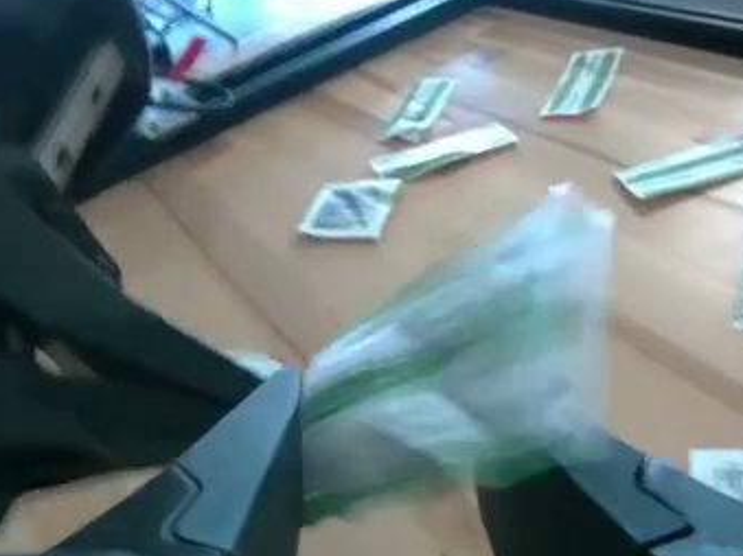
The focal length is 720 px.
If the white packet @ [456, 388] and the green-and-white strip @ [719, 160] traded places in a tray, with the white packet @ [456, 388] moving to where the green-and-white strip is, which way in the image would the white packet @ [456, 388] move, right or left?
right
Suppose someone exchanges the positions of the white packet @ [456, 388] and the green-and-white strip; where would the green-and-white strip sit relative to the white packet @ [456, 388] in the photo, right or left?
left
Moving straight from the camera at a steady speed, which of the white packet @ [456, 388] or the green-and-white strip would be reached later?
the green-and-white strip
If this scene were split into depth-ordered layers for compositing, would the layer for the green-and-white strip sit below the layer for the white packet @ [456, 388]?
yes
